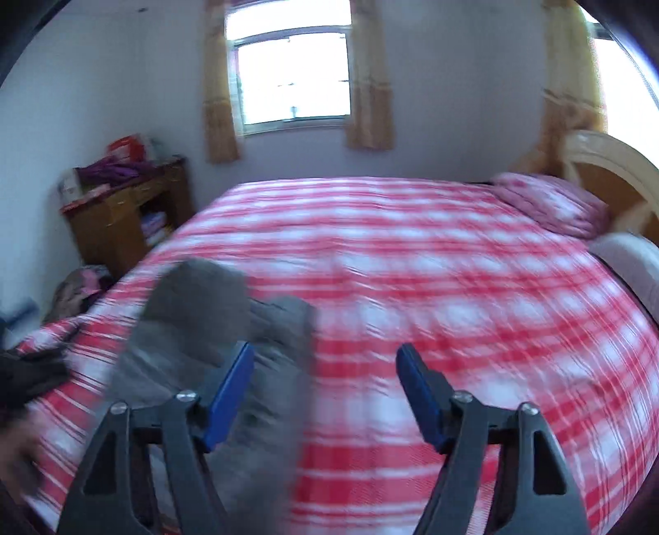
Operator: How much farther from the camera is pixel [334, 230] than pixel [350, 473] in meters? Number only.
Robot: 0.55
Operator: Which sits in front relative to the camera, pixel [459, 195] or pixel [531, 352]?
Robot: pixel [531, 352]
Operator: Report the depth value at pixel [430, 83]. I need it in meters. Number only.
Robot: 1.64
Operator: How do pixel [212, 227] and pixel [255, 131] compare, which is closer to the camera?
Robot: pixel [212, 227]
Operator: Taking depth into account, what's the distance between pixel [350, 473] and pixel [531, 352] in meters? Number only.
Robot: 0.38
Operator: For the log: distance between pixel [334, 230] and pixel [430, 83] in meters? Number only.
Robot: 2.10
